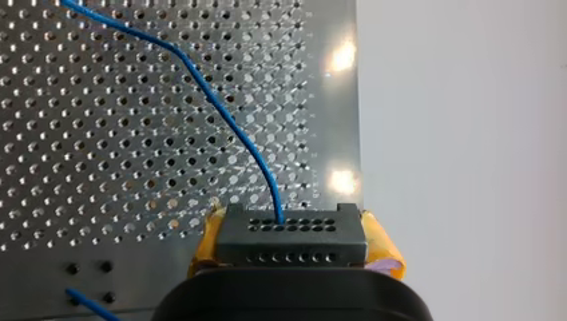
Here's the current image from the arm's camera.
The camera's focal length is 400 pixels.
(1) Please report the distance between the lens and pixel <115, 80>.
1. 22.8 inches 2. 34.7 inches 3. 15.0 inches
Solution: 3
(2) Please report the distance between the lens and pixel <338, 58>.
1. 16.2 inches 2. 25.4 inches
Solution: 1
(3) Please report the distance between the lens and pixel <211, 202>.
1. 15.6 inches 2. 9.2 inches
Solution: 1
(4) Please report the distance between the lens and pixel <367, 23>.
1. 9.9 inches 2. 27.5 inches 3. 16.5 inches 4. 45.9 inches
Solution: 3
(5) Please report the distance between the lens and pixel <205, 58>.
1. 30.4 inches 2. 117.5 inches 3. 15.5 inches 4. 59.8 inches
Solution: 3
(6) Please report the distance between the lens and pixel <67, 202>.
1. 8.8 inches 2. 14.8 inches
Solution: 2
